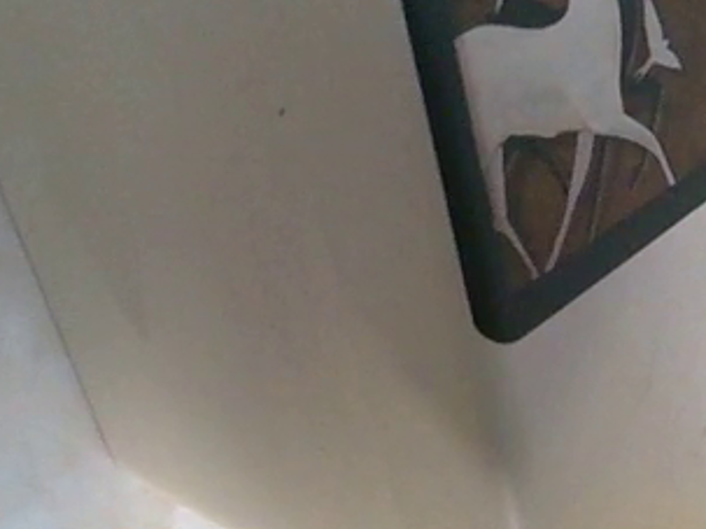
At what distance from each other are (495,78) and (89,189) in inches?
2.20

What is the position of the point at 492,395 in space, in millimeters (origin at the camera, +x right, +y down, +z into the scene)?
(10, 9, 66)

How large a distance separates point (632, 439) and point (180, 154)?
0.046 meters

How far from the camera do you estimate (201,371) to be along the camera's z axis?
99 mm

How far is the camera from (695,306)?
3.15 inches

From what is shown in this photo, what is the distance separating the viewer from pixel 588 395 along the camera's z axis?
71 millimetres

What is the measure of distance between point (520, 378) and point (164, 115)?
3.9 centimetres

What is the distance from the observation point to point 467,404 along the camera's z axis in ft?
0.220

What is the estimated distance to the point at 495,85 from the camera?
0.060 meters

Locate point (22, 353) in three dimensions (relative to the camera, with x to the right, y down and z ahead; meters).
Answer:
(-0.045, 0.012, 0.128)

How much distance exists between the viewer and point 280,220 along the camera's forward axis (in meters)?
0.075

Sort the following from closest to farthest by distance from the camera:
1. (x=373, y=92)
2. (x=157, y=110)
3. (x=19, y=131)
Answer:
(x=373, y=92) → (x=157, y=110) → (x=19, y=131)

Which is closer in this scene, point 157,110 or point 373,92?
point 373,92

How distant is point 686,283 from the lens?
7.9 centimetres

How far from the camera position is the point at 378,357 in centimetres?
7.3

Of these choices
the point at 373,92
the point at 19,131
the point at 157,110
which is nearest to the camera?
the point at 373,92

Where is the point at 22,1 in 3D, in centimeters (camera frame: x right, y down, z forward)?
(-3.3, -2.7, 9.4)

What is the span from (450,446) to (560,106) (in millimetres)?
27

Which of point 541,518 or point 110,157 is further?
point 110,157

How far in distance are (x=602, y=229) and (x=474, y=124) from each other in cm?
1.7

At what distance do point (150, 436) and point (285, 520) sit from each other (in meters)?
0.029

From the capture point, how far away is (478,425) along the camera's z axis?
67 mm
